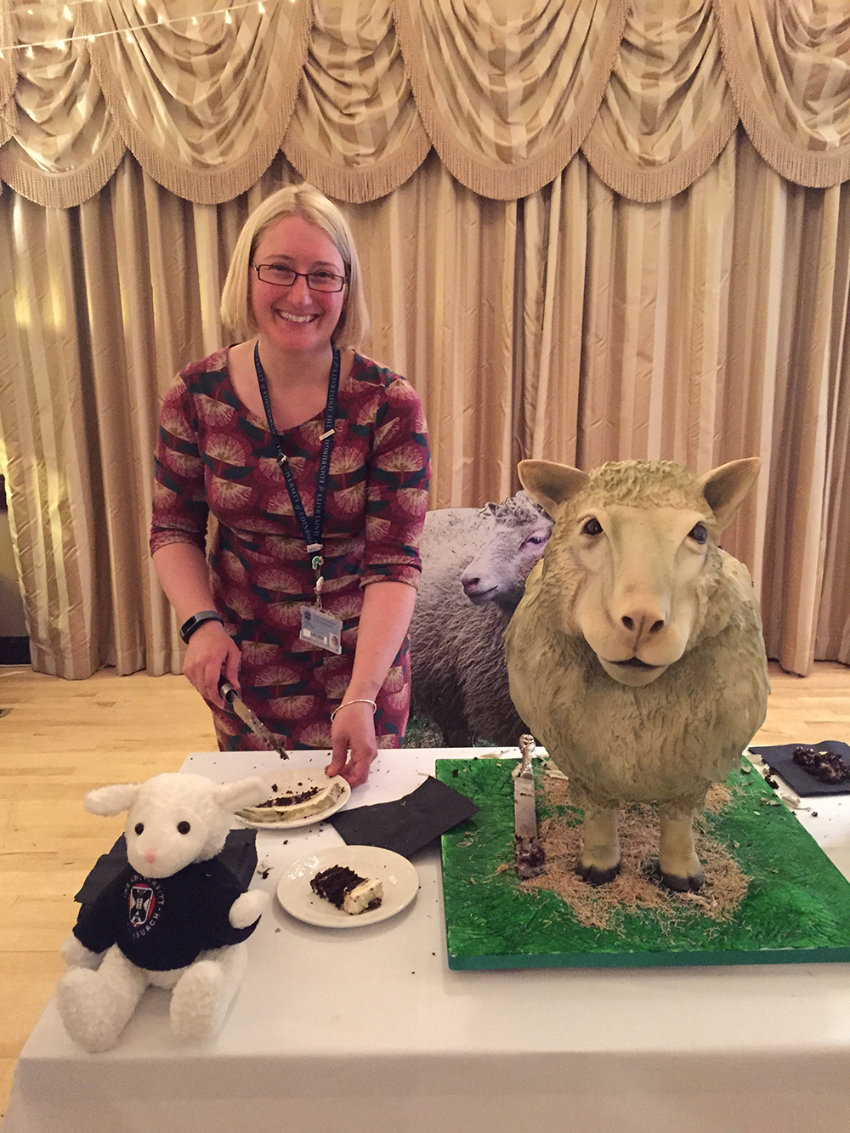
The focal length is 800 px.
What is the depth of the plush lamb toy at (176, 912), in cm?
78.1
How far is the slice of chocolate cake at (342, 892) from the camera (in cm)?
92.9
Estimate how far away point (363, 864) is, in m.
0.959
